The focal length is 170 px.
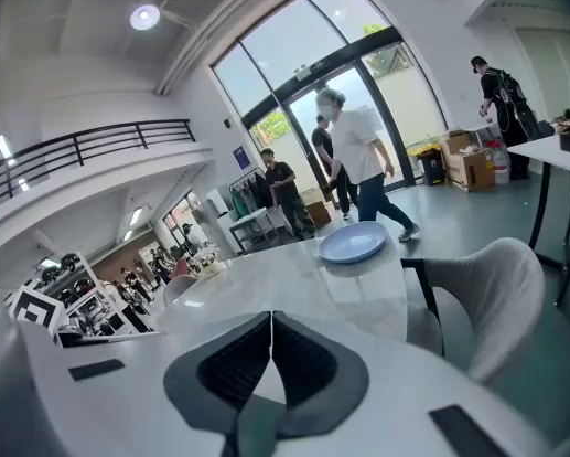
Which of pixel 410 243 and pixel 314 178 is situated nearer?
pixel 410 243

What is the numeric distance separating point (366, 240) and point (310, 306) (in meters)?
0.317

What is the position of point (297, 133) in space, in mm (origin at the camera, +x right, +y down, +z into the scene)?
(250, -1846, 2986)

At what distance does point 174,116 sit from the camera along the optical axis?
10.148ft

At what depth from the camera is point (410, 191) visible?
2.432 meters

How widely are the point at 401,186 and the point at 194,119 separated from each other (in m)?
4.671

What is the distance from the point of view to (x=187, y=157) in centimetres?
301.5

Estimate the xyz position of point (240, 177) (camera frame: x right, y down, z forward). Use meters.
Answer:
(-0.971, -1.146, 3.541)

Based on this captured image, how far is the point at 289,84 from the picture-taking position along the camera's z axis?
8.508 feet

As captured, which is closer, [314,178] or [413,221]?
[413,221]

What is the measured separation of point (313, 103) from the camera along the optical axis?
266.4 centimetres

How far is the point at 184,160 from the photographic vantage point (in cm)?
293.5

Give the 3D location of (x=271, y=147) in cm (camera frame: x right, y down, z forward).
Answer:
(-26.7, -172.8, 334.5)

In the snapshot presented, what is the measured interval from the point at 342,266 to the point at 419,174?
3.162 meters

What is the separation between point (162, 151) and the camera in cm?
251.2

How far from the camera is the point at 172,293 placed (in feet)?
3.486

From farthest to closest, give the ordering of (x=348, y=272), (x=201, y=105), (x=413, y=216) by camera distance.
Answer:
(x=201, y=105) → (x=413, y=216) → (x=348, y=272)

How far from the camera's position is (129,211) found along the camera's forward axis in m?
3.133

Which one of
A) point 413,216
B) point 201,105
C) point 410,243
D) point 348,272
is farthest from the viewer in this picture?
point 201,105

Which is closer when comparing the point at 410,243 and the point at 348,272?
the point at 348,272

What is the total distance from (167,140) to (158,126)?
0.406 m

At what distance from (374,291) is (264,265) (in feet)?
1.765

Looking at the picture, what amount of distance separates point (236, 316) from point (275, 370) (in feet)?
0.846
